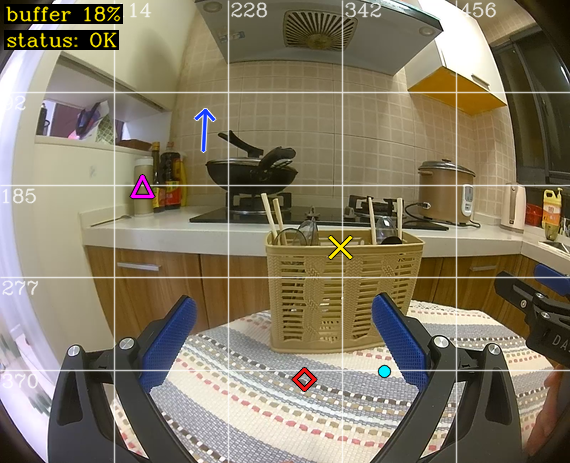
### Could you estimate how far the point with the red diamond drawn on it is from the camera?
0.209 metres

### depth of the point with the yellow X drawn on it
0.214 metres

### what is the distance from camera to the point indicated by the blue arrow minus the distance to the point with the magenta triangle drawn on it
0.304 metres

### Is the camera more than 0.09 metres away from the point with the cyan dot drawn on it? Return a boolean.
True

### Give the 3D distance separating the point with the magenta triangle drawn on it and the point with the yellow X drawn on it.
0.675 metres

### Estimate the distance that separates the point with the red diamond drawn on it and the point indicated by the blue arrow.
1.129 metres

